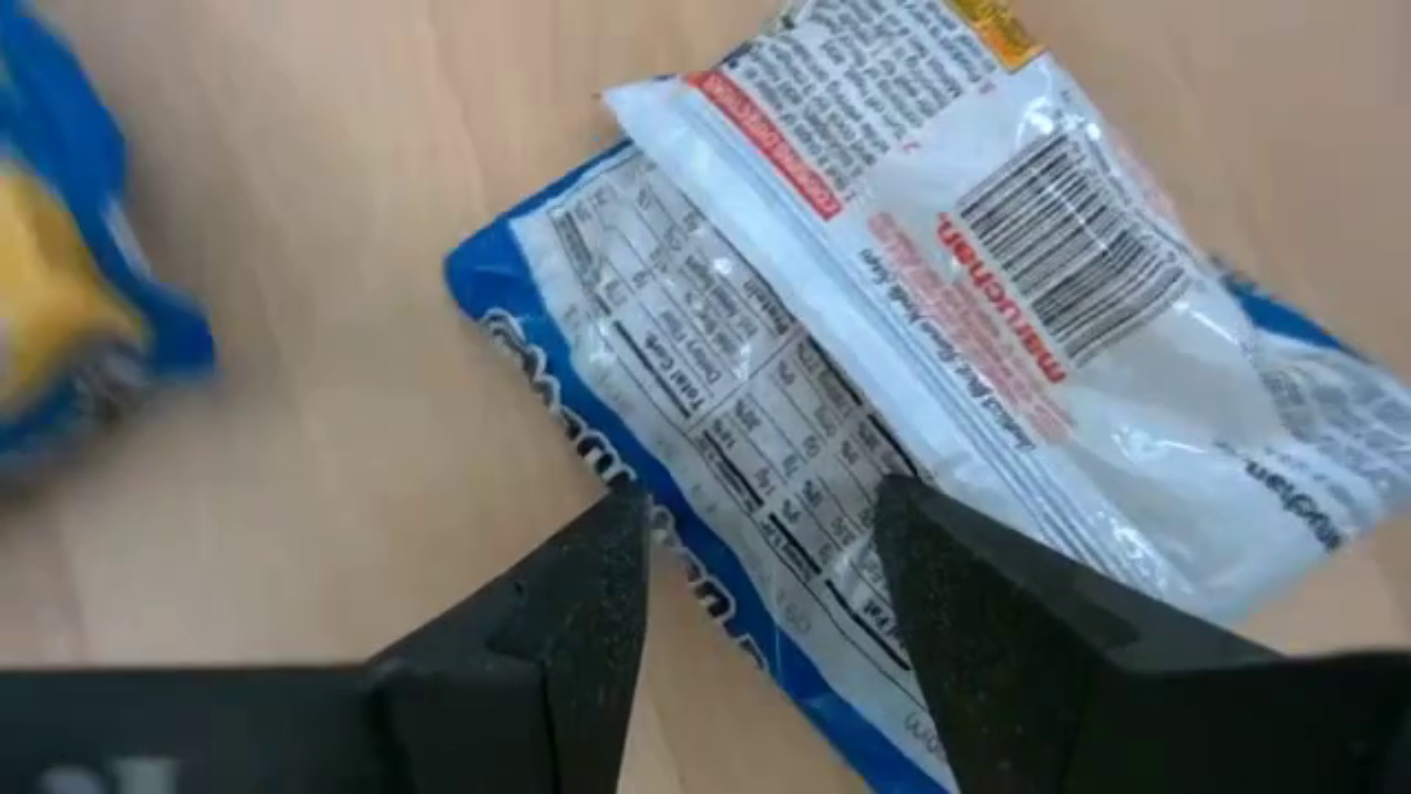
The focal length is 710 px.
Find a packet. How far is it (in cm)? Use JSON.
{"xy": [1118, 400], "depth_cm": 10.7}
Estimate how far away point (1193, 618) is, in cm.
6.5
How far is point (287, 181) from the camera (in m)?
0.138
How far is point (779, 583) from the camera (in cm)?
11.8
